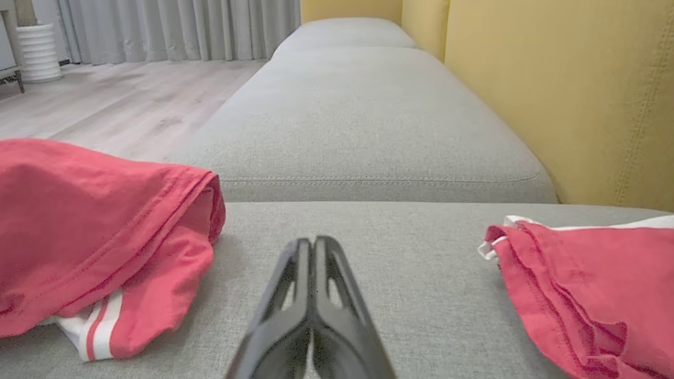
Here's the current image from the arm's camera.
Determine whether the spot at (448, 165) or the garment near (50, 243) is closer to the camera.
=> the garment near (50, 243)
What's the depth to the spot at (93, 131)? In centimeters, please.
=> about 192cm
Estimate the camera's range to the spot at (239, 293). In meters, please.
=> about 0.29m
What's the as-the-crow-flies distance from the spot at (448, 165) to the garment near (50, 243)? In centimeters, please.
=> about 49cm
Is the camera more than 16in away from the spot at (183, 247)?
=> no
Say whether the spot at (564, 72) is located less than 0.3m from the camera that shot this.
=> no
